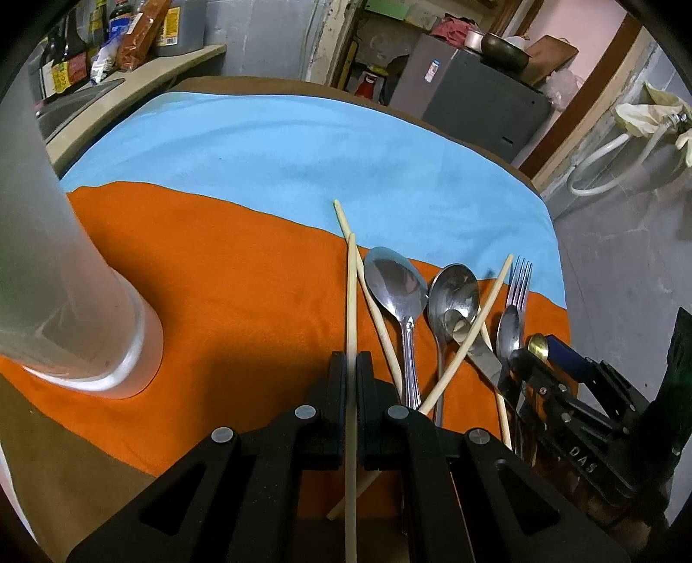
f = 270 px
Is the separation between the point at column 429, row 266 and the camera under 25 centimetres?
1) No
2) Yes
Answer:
2
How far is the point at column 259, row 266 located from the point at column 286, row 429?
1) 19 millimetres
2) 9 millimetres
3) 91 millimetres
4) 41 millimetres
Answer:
3
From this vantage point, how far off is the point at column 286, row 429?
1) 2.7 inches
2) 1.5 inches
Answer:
1
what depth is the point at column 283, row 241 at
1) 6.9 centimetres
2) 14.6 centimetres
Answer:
2
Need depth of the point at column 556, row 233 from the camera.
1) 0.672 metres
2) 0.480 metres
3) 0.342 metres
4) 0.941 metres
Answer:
1
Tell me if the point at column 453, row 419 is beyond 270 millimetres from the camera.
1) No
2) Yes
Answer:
1
